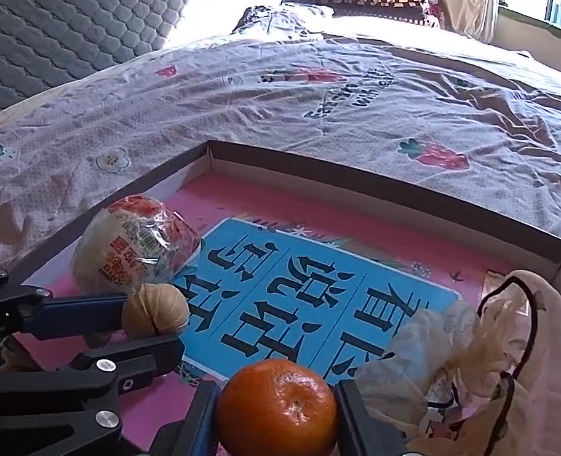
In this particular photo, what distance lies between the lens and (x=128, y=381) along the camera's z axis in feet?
0.40

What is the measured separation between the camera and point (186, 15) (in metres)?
0.97

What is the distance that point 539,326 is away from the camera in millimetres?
106

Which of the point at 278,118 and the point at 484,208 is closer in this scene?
the point at 484,208

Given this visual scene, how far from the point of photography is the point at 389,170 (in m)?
0.33

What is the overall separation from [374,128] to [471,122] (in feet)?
0.52

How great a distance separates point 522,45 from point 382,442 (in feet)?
9.17

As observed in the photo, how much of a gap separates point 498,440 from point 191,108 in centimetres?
45.0

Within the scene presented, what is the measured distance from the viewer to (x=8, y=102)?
0.58m

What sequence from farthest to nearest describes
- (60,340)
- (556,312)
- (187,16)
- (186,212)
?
1. (187,16)
2. (186,212)
3. (60,340)
4. (556,312)

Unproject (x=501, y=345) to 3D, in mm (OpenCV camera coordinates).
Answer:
(81, 40, 117)

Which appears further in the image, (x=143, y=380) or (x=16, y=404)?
(x=143, y=380)

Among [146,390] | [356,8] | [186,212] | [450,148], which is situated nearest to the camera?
[146,390]

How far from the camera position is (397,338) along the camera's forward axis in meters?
0.14

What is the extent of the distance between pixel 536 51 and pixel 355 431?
9.251ft

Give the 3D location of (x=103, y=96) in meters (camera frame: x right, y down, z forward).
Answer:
(-0.278, -0.221, 0.533)

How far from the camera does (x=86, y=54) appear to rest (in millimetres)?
724

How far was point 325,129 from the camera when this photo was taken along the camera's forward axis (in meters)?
0.40

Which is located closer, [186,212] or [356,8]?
[186,212]

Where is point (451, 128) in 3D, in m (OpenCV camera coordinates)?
(0.202, -0.126, 0.413)

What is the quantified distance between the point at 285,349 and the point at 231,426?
0.08 m

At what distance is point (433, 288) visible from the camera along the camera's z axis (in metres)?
0.21
